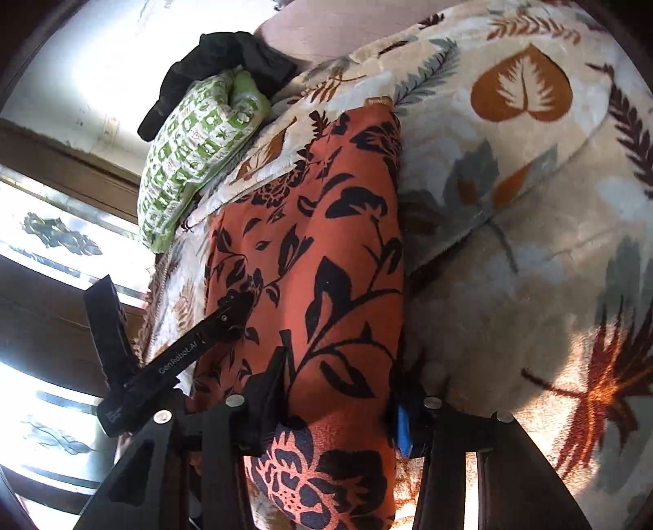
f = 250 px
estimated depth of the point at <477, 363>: 12.1 cm
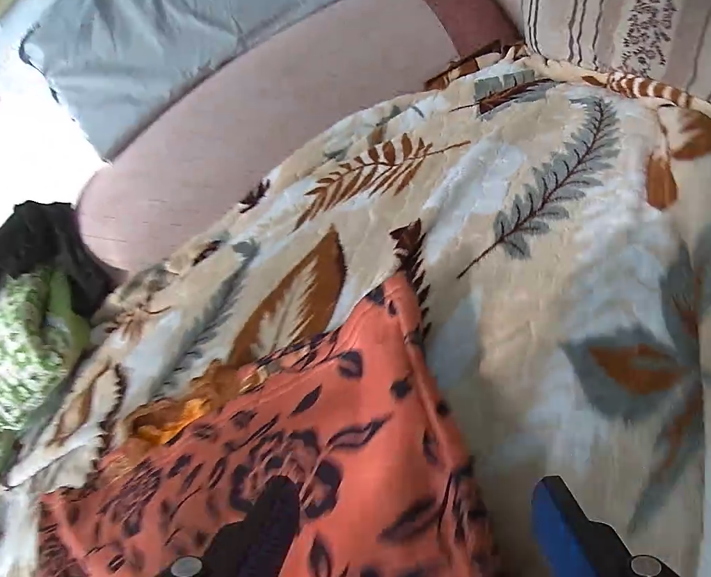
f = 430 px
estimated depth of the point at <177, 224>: 59.8 cm
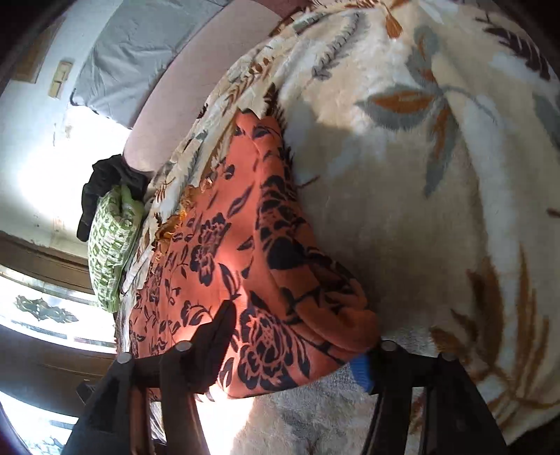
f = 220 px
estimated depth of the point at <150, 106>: 44.8 cm
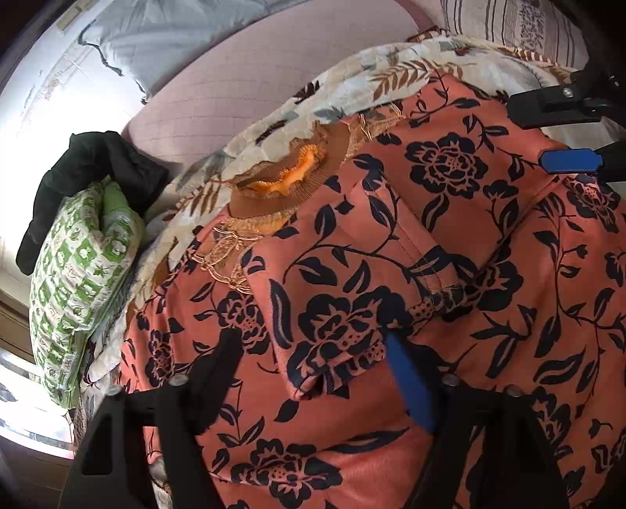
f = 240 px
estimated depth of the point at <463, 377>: 9.5 cm
